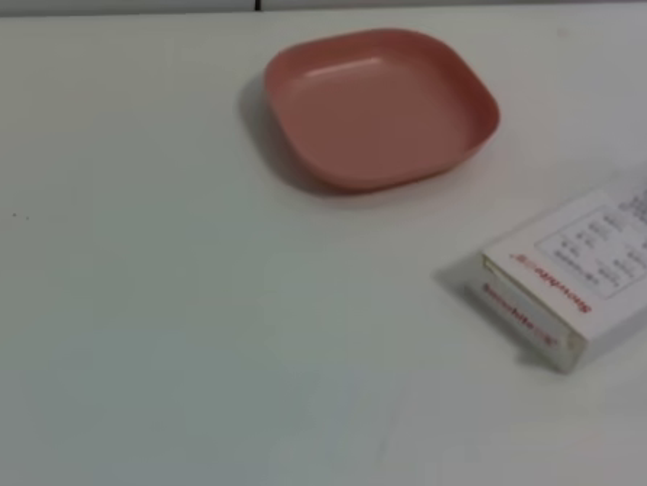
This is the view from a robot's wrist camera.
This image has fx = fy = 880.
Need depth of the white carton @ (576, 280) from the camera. about 44.7 cm
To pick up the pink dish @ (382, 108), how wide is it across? about 13.2 cm
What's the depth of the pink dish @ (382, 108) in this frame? about 57.2 cm
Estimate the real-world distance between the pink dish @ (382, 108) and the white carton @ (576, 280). about 18.9 cm
